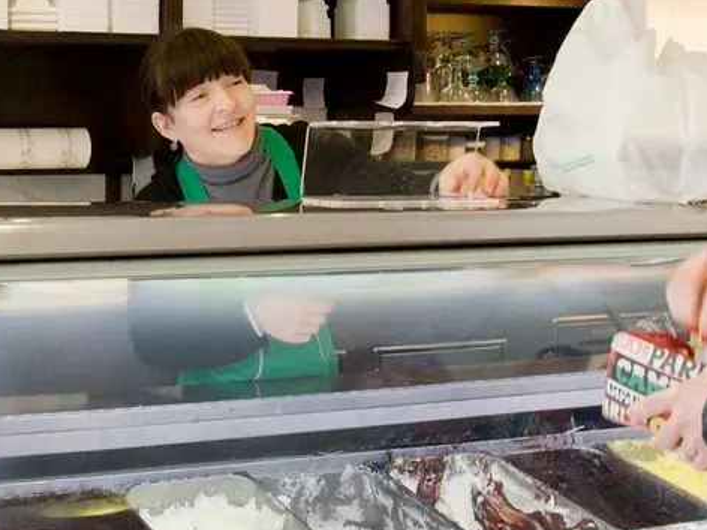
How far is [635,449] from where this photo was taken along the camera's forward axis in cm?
245

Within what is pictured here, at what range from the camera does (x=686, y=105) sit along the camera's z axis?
86.7 inches

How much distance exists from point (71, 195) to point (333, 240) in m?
3.32

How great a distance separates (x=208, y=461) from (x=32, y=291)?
468mm

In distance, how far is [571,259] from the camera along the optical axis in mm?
2049

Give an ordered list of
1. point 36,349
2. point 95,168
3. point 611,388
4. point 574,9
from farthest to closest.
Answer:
point 574,9
point 95,168
point 36,349
point 611,388

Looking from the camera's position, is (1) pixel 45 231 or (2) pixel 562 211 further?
(2) pixel 562 211

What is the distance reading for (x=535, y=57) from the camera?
19.7 ft

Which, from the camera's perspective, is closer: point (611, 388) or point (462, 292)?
point (611, 388)

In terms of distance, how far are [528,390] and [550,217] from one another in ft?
0.98

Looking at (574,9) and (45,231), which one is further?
(574,9)

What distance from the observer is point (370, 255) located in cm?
193

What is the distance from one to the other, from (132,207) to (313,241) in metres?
0.31

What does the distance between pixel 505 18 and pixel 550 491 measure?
405 cm

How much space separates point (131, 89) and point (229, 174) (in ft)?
6.50

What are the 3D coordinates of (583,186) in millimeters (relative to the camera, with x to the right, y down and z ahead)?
(376, -128, 2289)

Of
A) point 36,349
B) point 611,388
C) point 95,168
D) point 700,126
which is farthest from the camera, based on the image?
point 95,168

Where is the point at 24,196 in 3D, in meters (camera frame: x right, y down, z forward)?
(-1.19, -0.25, 4.97)

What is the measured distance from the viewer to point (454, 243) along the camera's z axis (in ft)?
6.47

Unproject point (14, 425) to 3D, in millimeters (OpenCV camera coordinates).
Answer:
(-438, 208, 1758)

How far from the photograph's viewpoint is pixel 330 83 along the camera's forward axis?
550 cm

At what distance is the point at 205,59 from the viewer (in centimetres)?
303

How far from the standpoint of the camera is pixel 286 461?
87.4 inches
